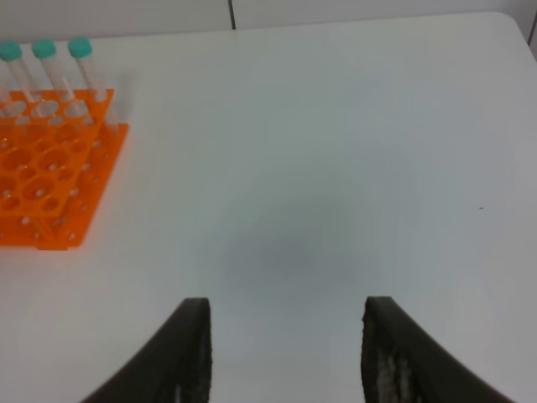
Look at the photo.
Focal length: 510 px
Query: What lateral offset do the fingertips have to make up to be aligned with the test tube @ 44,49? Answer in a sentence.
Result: The lateral shift required before the jaws line up with the test tube @ 44,49 is 198 mm to the left.
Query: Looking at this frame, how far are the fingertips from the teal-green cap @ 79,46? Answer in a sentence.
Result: From the fingertips, the distance to the teal-green cap @ 79,46 comes to 426 mm.
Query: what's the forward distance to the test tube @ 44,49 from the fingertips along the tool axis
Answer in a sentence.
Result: Only counting the approach direction, the test tube @ 44,49 is forward of the fingertip plane by 397 mm.
